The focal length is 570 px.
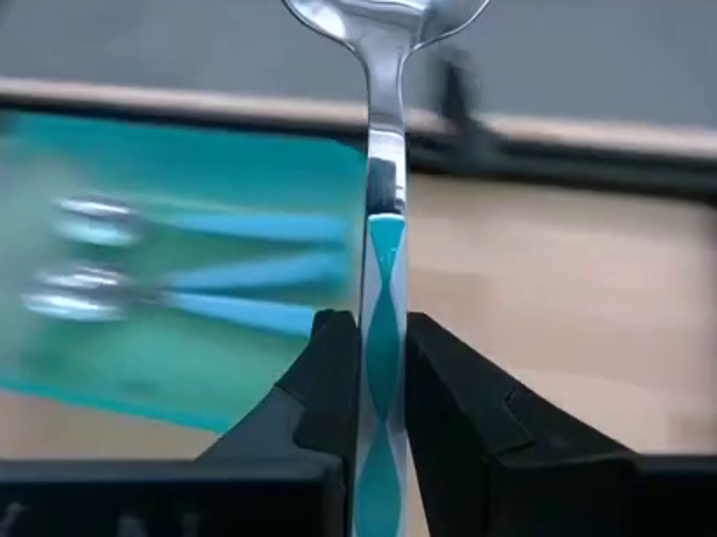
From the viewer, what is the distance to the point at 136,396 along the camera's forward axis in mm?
277

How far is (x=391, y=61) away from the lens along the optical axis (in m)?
0.115

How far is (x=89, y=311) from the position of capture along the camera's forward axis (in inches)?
11.46

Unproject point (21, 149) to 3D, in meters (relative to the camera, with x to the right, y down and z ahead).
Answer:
(-0.206, -0.073, 0.335)

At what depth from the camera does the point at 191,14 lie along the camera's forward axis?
4.622 ft

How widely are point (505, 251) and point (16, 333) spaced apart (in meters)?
0.258

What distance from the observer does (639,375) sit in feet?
0.871

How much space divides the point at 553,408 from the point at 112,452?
0.836ft

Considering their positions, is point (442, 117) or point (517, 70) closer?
point (442, 117)

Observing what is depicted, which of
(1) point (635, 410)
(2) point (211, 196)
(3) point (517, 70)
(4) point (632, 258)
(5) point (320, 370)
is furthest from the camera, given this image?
(3) point (517, 70)

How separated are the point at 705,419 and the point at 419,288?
138 mm

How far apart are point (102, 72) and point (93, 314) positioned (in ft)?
4.236

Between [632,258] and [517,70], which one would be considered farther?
[517,70]

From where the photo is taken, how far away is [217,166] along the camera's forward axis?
314mm

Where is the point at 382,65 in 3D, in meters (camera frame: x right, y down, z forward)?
(0.005, -0.042, 0.115)

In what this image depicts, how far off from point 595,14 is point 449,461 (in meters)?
1.527

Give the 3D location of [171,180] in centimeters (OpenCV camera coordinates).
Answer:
(-10.5, -5.0, 31.4)

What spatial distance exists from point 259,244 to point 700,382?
0.219m

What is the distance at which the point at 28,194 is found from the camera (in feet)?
1.063

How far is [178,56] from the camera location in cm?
136.6

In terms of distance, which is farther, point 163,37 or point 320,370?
point 163,37

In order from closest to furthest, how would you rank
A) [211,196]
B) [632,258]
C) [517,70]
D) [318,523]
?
[318,523] → [632,258] → [211,196] → [517,70]

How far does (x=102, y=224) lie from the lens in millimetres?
308
